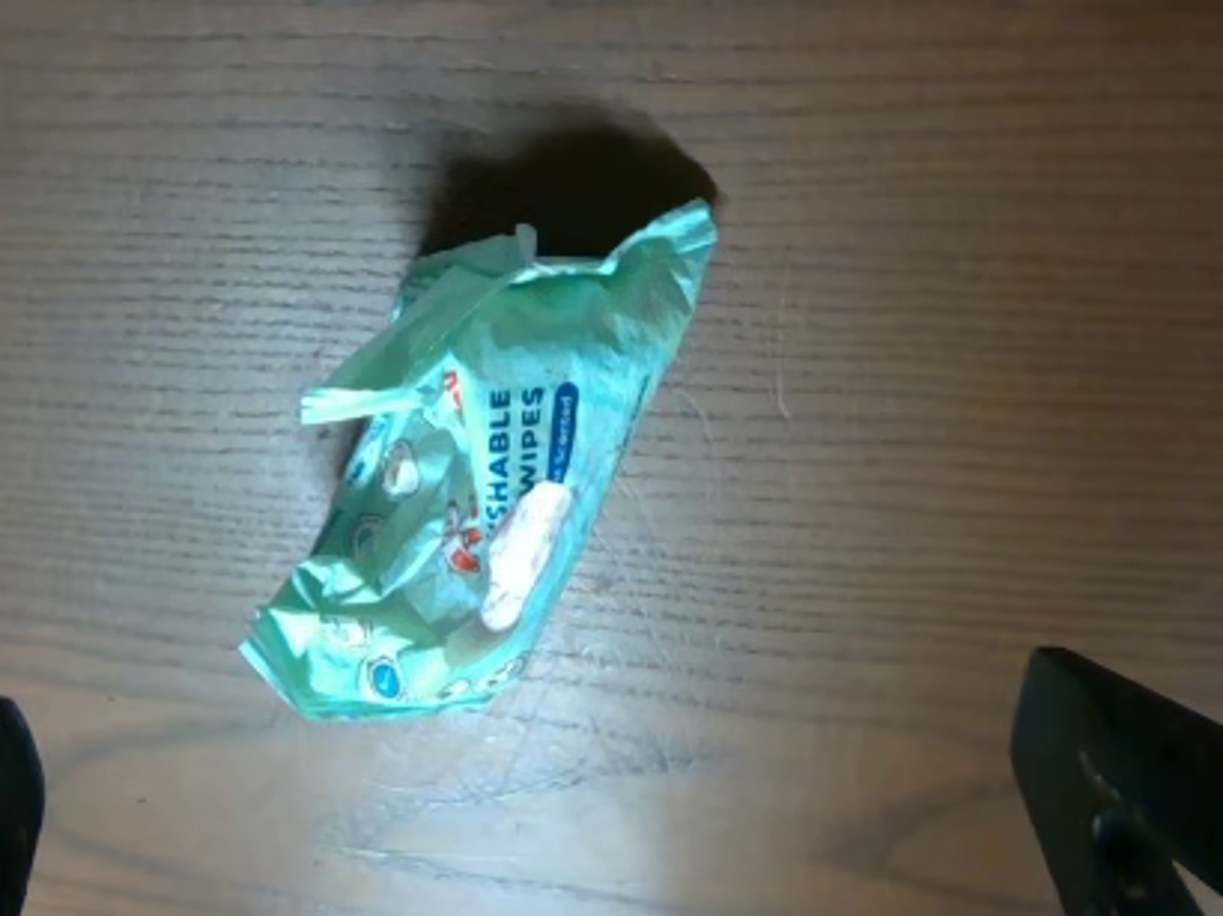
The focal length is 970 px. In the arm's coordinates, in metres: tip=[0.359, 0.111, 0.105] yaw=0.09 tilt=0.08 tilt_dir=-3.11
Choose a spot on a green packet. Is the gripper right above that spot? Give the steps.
Green packet: at (499, 386)
Where the gripper would land: (531, 439)
Offset right in the picture ≈ -0.005 m
Offset up in the picture ≈ 0.010 m
Picture right, in the arm's axes = (cos(yaw), sin(yaw)) = (cos(0.09), sin(0.09)) = (0.996, 0.090)
Picture up, in the arm's axes = (-sin(yaw), cos(yaw)) = (-0.090, 0.996)
Move = offset right × picture right + offset up × picture up = -0.005 × (0.996, 0.090) + 0.010 × (-0.090, 0.996) = (-0.006, 0.010) m
Target = tip + move = (0.359, 0.111) + (-0.006, 0.010) = (0.353, 0.121) m
Distance to move = √((-0.006)² + 0.010²) = 0.012 m
Lined up (within 0.02 m)? 0.012 < 0.02, so yes
